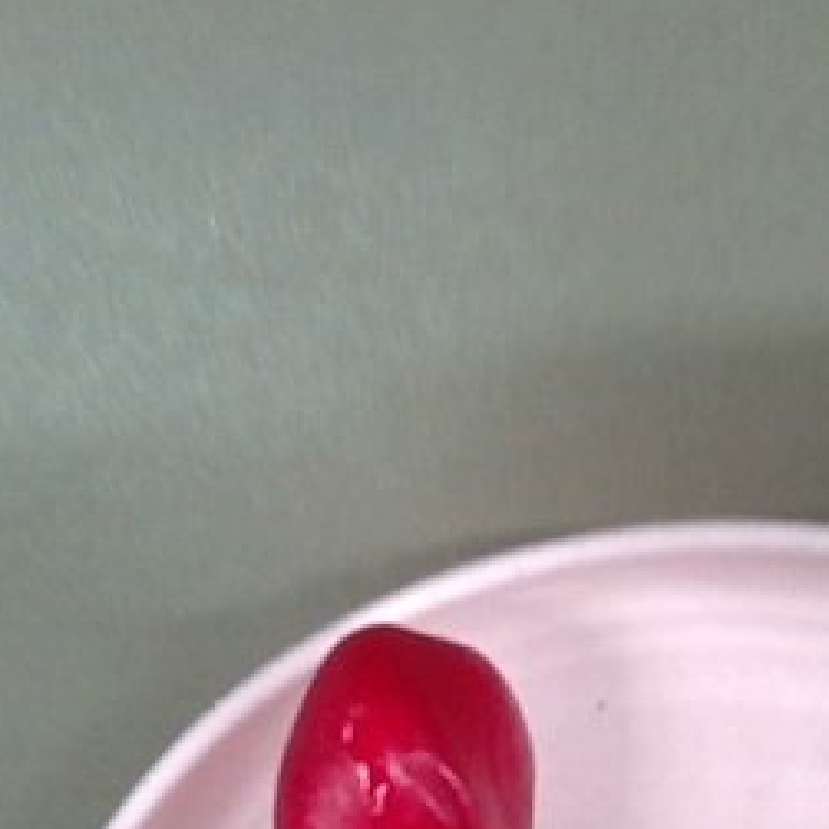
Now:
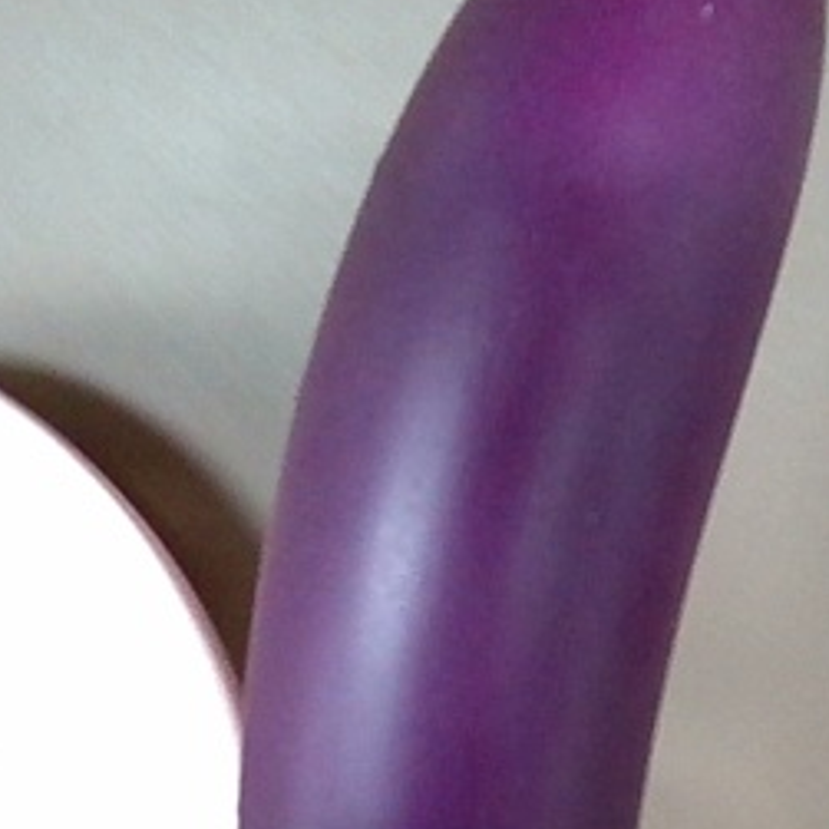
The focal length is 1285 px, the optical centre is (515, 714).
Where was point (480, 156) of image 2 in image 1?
moved
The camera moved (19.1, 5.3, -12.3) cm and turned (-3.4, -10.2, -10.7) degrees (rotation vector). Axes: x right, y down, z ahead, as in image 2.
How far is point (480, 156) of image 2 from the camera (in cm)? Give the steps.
Same point in image 1: it moved, so can't triangulate
Depth by eye ~ 9.4 cm
